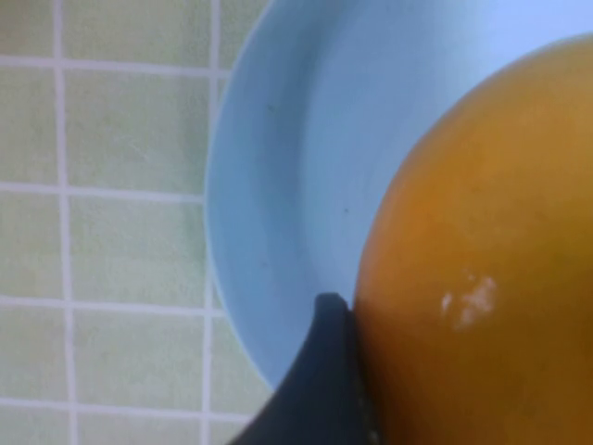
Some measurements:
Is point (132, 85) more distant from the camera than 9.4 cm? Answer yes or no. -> Yes.
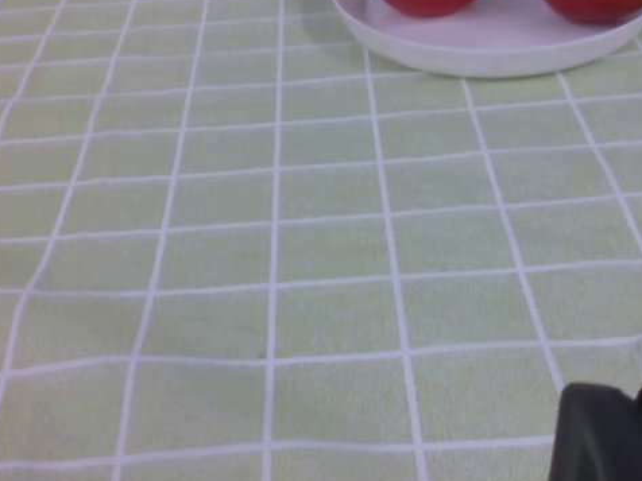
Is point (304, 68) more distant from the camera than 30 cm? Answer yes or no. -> Yes.
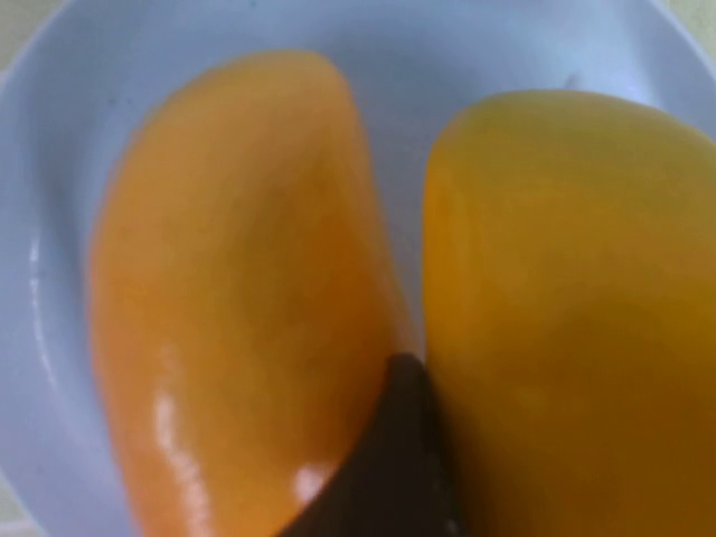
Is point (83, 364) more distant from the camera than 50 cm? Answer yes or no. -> No.
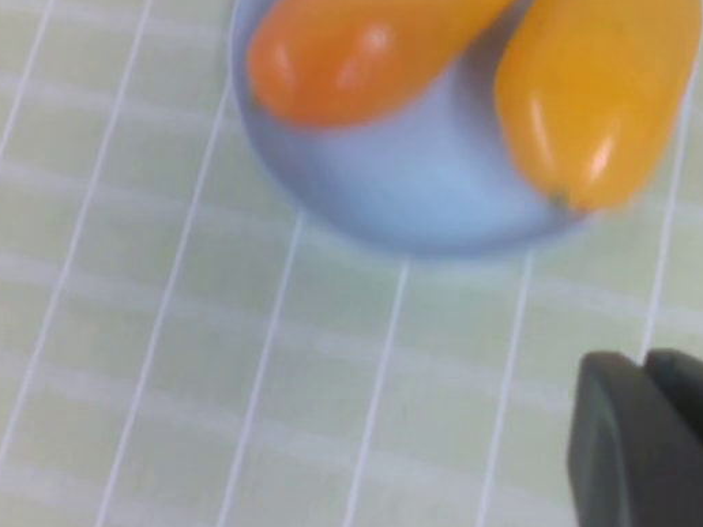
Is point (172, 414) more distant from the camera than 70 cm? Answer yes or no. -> No.
